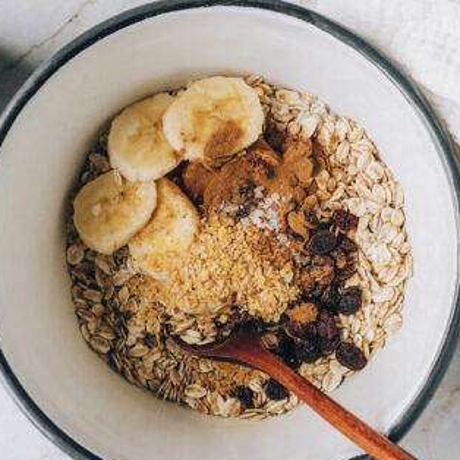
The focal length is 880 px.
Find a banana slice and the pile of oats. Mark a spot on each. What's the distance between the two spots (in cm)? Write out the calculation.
Banana slice: at (214, 119), depth: about 30.5 cm
Pile of oats: at (227, 384), depth: about 32.1 cm
Difference in the image plane: about 9.4 cm
Depth difference = 32.1 - 30.5 = 1.6 cm
Total distance = sqrt(difference in the image plane^2 + depth difference^2) = sqrt(9.4^2 + 1.6^2) = 9.5 cm
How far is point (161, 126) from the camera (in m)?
0.311
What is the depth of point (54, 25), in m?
0.325
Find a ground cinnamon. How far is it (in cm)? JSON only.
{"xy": [254, 175], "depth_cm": 30.6}
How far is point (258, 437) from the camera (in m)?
0.308
